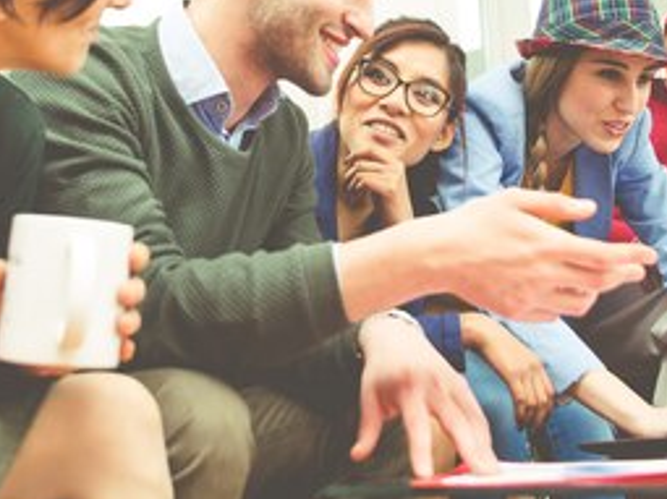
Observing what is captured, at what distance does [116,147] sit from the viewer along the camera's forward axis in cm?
130

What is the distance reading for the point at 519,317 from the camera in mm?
1118

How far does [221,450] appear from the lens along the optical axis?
1131mm

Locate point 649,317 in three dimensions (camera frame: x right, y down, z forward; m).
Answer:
(0.59, 0.13, 2.16)

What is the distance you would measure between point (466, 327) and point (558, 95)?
613mm

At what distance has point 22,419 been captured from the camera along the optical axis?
0.89m

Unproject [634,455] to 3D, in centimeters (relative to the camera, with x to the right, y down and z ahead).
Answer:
(36, 24, 139)

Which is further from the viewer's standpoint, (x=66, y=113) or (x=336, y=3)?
(x=336, y=3)

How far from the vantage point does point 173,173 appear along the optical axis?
142 cm

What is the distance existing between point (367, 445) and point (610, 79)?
3.57 feet

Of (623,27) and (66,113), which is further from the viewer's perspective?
(623,27)

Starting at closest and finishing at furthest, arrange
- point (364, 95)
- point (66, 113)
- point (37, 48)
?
point (37, 48) → point (66, 113) → point (364, 95)

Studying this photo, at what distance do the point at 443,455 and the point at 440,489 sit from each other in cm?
49

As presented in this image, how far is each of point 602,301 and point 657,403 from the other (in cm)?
22

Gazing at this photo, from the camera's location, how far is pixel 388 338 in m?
1.35

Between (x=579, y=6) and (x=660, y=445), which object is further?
(x=579, y=6)

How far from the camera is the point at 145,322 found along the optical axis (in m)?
1.16

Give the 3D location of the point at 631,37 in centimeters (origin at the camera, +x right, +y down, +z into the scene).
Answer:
(54, -38, 209)

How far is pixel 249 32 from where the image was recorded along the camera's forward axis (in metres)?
1.61

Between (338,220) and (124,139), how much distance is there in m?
0.61

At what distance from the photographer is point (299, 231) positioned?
1604 mm

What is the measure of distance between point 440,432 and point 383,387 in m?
0.22

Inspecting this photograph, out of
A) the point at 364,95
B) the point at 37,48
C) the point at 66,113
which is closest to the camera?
the point at 37,48
